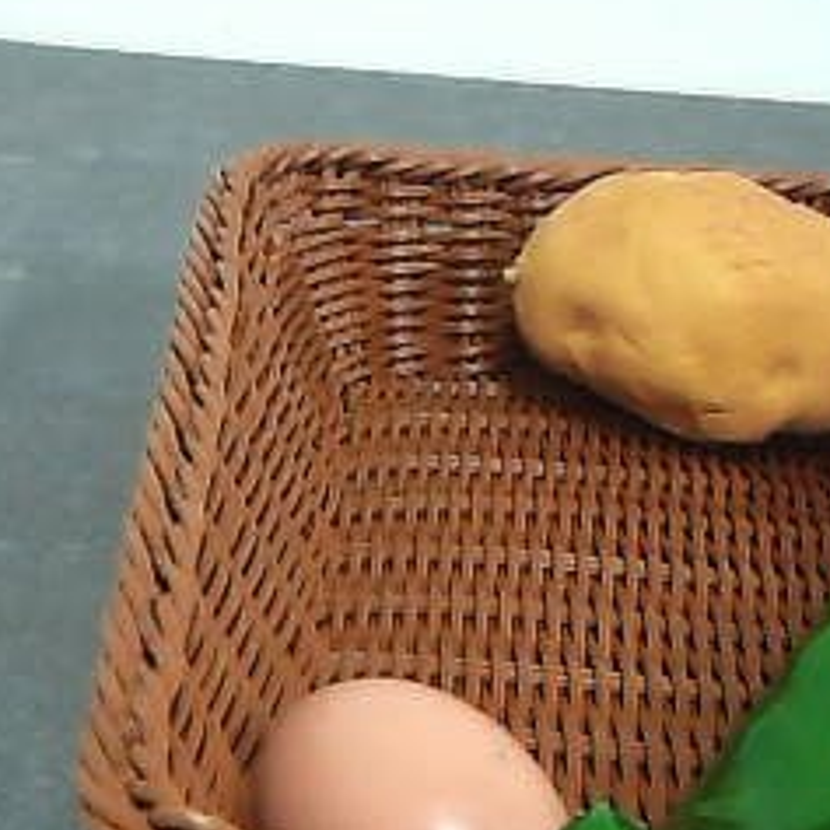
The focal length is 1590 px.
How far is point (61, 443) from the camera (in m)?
0.424
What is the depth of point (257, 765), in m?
0.274
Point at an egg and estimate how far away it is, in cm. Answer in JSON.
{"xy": [393, 782], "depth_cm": 25.3}
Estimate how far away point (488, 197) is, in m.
0.431
